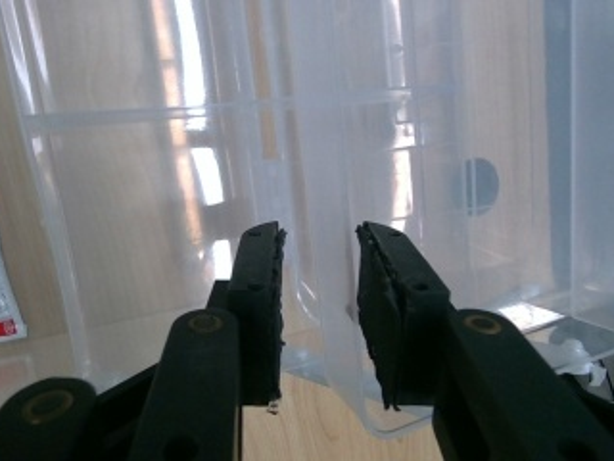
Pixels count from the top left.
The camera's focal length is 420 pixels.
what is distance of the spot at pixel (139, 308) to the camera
I'd estimate 27 centimeters.

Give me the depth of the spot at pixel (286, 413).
Approximately 32 centimeters.

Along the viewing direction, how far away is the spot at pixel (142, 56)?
Approximately 26 centimeters.

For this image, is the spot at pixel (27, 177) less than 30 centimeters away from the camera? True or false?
True

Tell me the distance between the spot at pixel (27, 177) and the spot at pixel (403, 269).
Approximately 24 centimeters.

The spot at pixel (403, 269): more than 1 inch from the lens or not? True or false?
True

